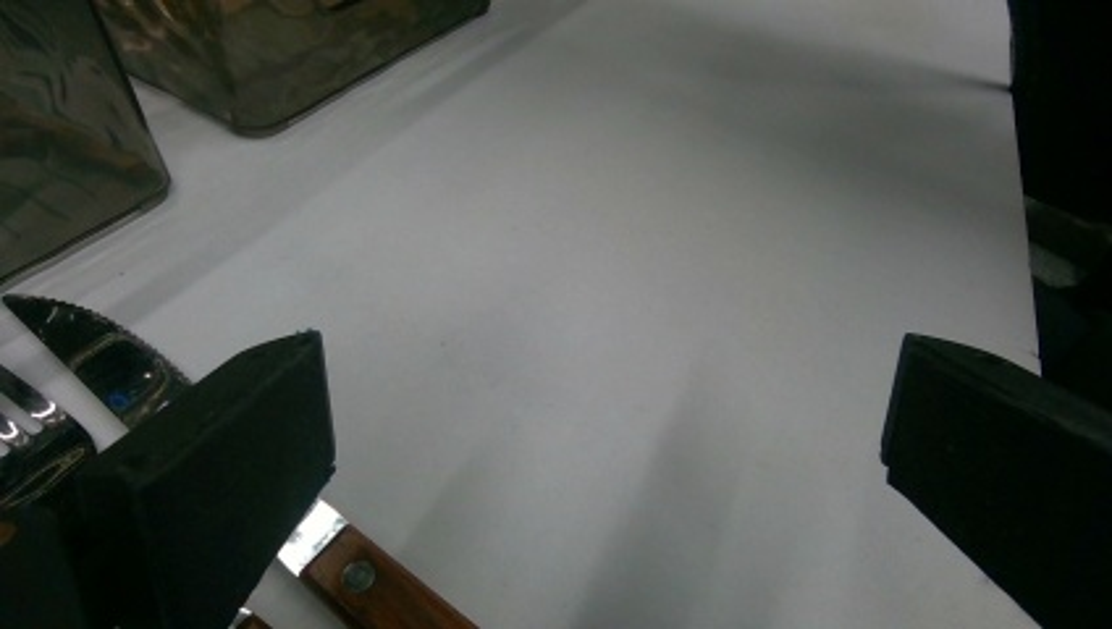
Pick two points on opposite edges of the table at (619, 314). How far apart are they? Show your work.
Real size: about 29.0 cm
Endpoints: (111, 314), (1032, 314)
Apparent size = 1032 - 111 = 921 px
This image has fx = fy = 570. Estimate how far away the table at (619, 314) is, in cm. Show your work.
Distance = focal length * real size / apparent size = 570 * 29.0 / 921 = 17.9 cm
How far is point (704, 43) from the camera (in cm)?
29.8
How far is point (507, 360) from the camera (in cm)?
15.4
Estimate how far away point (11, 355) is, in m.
0.132
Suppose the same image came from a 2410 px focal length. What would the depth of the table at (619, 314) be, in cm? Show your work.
Distance = focal length * real size / apparent size = 2410 * 29.0 / 921 = 75.9 cm
